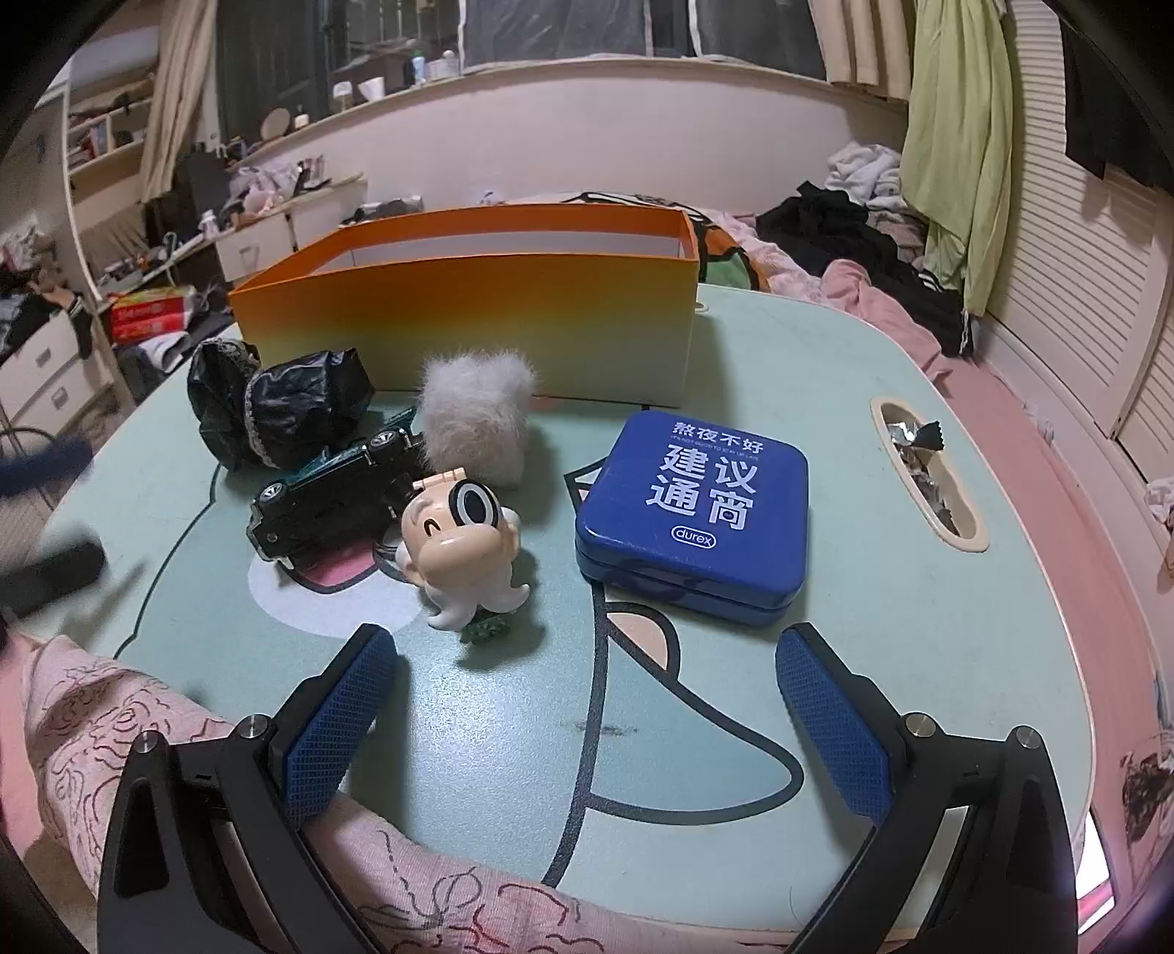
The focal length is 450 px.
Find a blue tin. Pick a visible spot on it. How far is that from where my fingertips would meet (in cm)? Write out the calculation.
Where the fingertips would meet: at (589, 624), depth ≈ 12.9 cm
Blue tin: at (698, 514), depth ≈ 12.4 cm
Ahead = object depth − fingertip depth = 12.4 − 12.9 = -0.5 cm
Right of the fingertips ≈ 3.0 cm
Down from the fingertips ≈ -3.2 cm
Total distance = √(ahead² + right² + down²) = √((-0.5)² + 3.0² + (-3.2)²) = 4.4 cm
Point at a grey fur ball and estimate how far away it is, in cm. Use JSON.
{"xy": [478, 419], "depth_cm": 13.1}
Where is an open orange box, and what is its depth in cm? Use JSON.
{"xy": [470, 316], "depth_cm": 16.5}
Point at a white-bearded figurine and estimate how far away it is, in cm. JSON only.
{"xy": [463, 544], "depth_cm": 10.6}
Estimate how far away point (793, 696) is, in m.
0.099
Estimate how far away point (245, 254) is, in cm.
103.1
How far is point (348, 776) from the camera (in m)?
0.092
